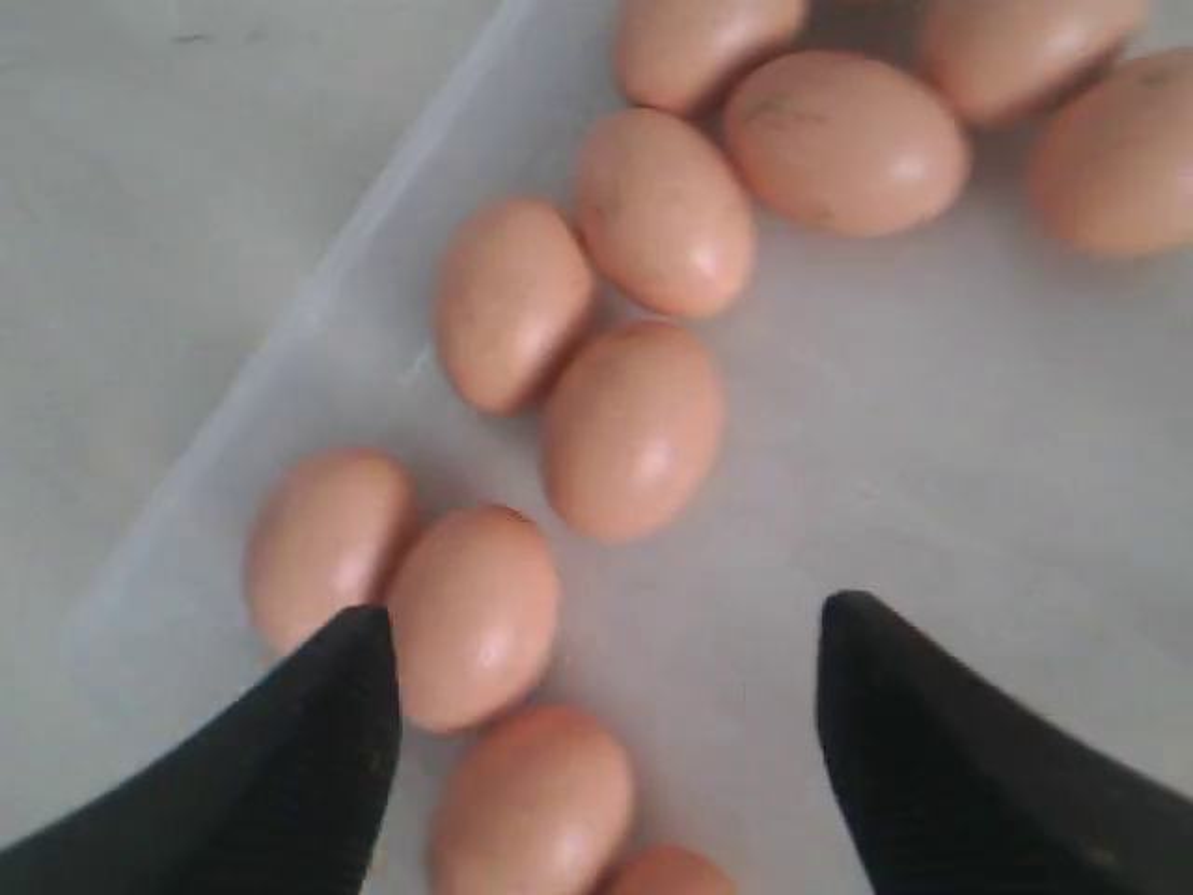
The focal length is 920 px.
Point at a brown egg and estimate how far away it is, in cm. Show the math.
Position in the image: (634, 427)
Edge pixels: (632, 325), (632, 537)
Size in the image = 537 - 325 = 212 px
True size ~ 5.3 cm
Depth = focal length * true size / size in the image = 920 * 5.3 / 212 = 23.0 cm
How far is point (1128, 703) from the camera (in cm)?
22.2
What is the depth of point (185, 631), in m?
0.291
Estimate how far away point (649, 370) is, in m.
0.221
